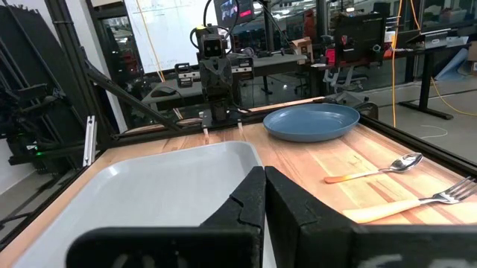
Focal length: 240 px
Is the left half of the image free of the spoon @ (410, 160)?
Yes
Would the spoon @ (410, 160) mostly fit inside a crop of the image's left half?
No
